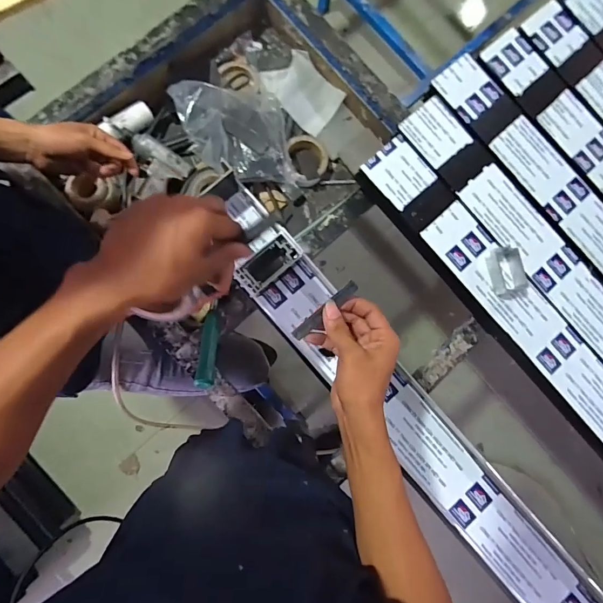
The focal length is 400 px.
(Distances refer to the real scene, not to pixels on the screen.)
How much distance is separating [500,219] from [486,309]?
16.9 centimetres

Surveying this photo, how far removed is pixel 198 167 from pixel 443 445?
2.337 ft

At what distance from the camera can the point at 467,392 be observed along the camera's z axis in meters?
1.472

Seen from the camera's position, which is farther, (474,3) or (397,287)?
(474,3)

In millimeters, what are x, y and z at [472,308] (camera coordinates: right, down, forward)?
(321, 14, 727)

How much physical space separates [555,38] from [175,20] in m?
0.718

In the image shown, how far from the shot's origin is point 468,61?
2.441ft

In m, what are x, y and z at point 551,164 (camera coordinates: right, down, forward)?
(0.469, -0.254, 0.728)

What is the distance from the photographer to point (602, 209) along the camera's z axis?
0.719m

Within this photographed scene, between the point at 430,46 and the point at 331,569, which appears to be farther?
the point at 430,46

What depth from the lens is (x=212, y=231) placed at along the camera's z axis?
0.369 metres

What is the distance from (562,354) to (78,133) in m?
0.869

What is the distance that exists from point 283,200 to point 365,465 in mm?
593

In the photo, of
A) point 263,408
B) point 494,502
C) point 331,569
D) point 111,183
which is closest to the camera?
point 331,569

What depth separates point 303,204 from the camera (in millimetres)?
858

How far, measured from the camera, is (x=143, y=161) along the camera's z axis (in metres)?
0.782

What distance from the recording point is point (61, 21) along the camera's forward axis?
1.490m

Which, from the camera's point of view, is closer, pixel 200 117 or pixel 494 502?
pixel 494 502

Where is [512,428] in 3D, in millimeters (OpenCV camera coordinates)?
(809, 487, 1459)

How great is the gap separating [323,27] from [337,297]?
0.628 m

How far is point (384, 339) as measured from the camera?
17.09 inches

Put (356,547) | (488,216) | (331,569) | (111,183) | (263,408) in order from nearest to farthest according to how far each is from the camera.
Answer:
(331,569)
(356,547)
(488,216)
(111,183)
(263,408)

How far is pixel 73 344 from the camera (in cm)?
33.0
